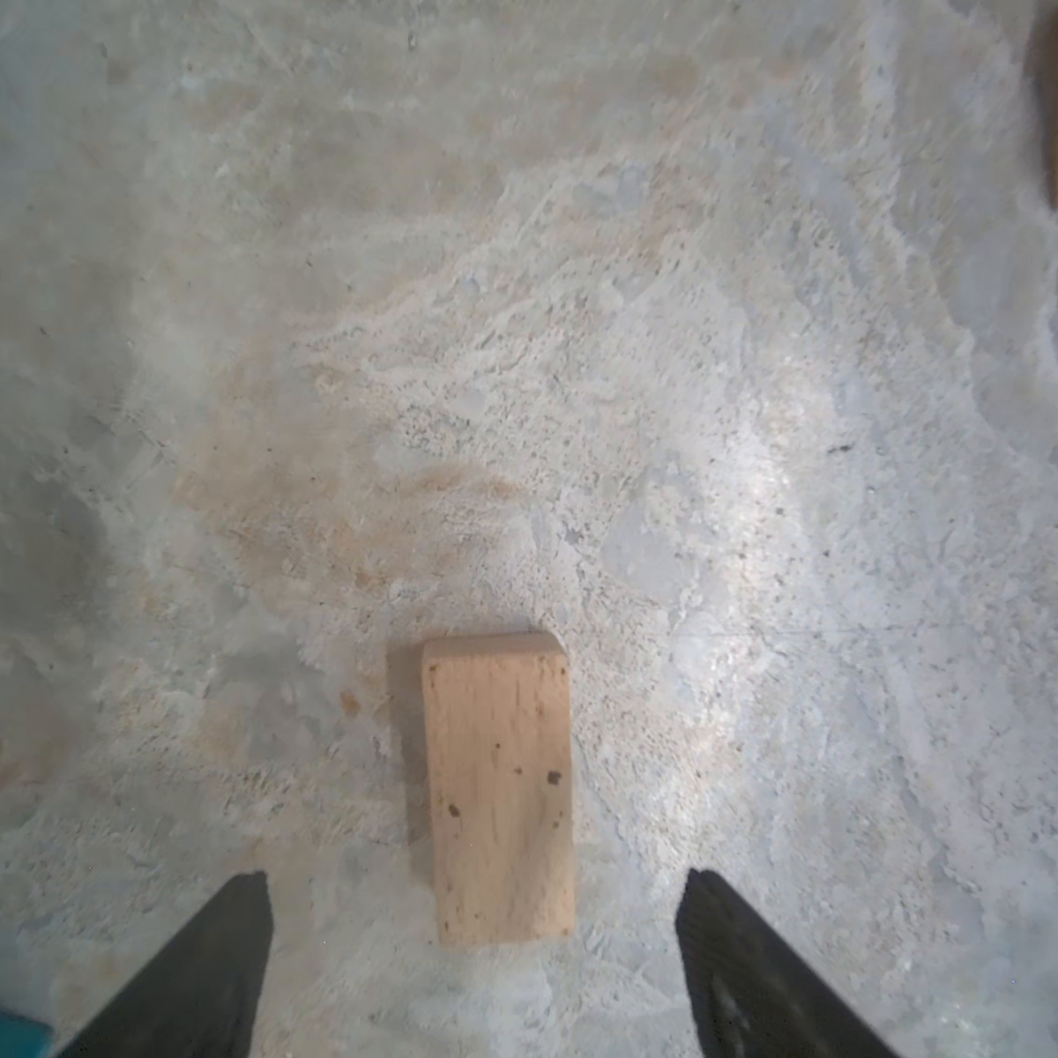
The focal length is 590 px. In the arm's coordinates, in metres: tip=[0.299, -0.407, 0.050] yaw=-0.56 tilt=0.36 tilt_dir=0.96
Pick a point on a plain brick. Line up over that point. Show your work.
Plain brick: at (500, 786)
Spot straight below the gripper: (468, 814)
Gap right in the image: about 0.007 m
Gap up in the image: about 0.006 m
Image right, in the arm's axes = (cos(yaw), sin(yaw)) = (cos(-0.56), sin(-0.56)) = (0.847, -0.531)
Image up, in the arm's axes = (-sin(yaw), cos(yaw)) = (0.531, 0.847)
Move = gap right * image right + gap up * image up = 0.007 * (0.847, -0.531) + 0.006 * (0.531, 0.847) = (0.009, 0.001) m
New position = tip + move = (0.299, -0.407) + (0.009, 0.001) = (0.308, -0.406) m
Length of the move = sqrt(0.009^2 + 0.001^2) = 0.009 m
Lined up before the move (within 0.02 m)? 0.009 < 0.02, so yes
